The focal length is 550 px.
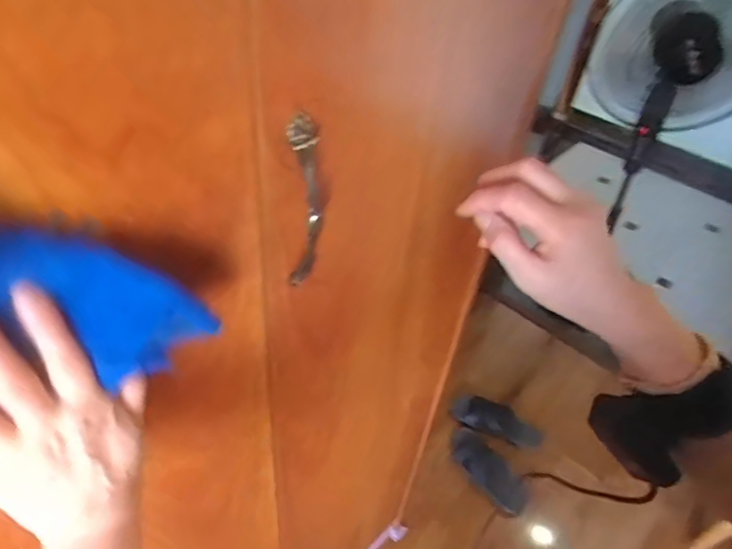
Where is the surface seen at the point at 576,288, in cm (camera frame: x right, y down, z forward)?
(13.7, 1.0, 38.9)

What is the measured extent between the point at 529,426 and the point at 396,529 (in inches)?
21.08

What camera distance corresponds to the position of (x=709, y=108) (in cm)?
149.3

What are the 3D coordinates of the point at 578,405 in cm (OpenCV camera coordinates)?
(62.1, 39.2, 174.6)

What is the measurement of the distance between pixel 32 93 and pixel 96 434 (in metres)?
0.182

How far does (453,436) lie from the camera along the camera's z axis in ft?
5.321

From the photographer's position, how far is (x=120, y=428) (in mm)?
306

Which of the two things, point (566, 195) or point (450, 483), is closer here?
point (566, 195)

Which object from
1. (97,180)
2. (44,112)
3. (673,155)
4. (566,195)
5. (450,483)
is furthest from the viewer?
(673,155)

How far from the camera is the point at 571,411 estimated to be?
1744 millimetres

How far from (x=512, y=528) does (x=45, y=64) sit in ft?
5.138

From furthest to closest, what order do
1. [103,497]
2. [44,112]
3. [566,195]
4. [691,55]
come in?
1. [691,55]
2. [566,195]
3. [103,497]
4. [44,112]

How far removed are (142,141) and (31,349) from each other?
0.119m

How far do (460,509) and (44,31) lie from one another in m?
1.508

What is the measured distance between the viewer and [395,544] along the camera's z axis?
4.578 ft

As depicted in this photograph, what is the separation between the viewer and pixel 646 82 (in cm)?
144.6

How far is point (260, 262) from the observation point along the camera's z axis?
40.0 centimetres

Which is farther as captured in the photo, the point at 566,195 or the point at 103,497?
the point at 566,195

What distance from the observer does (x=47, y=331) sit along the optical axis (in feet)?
0.865

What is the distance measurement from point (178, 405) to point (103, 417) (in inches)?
5.13

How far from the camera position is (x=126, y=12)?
228 mm

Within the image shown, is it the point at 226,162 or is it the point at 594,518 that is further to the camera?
the point at 594,518

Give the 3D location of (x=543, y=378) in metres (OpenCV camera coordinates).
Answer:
(0.530, 0.317, 1.773)
